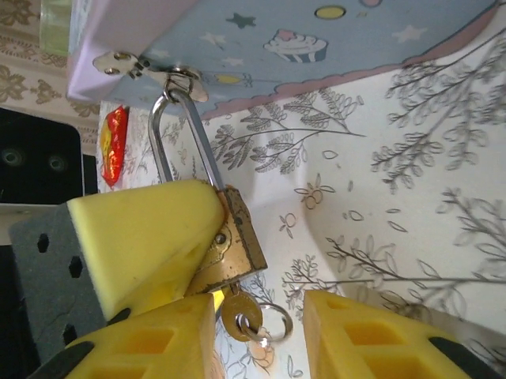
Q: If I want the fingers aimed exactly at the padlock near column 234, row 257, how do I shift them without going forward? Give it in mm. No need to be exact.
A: That's 7 millimeters left and 18 millimeters up.
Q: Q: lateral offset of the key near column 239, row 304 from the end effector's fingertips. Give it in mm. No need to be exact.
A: I'd say 6 millimeters left.
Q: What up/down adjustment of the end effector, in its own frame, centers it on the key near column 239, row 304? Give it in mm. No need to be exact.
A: You need 4 millimeters up.
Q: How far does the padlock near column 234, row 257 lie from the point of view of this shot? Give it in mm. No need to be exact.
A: It's about 86 millimeters away.
